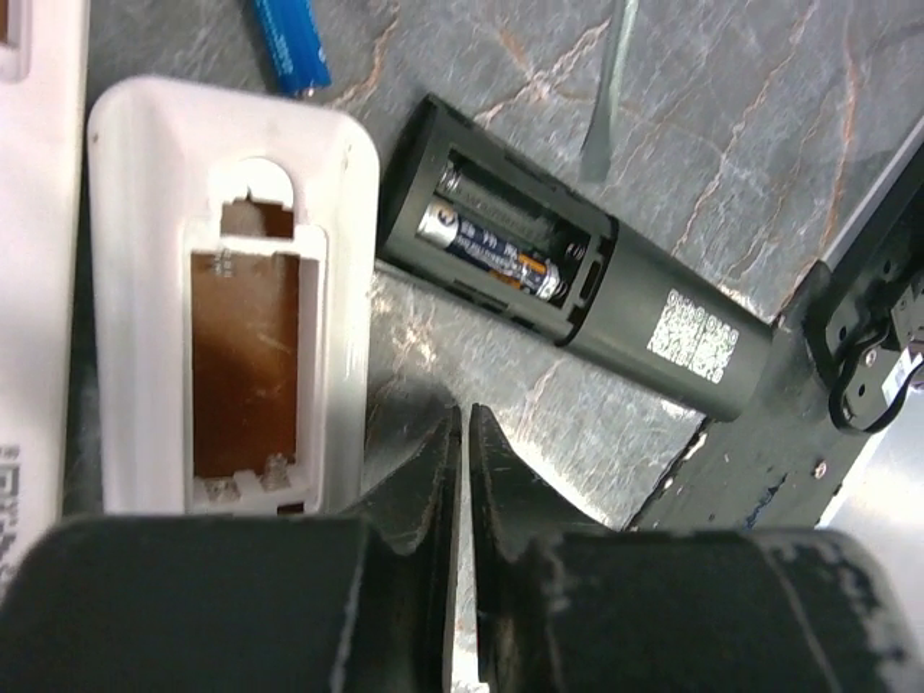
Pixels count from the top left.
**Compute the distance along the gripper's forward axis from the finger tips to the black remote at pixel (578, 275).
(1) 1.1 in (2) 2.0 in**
1

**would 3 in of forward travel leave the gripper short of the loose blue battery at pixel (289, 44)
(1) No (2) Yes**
1

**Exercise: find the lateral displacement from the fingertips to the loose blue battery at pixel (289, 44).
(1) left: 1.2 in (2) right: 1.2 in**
1

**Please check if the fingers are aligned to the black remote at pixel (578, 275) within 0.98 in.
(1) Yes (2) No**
2

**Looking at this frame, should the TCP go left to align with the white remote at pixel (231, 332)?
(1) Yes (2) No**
1

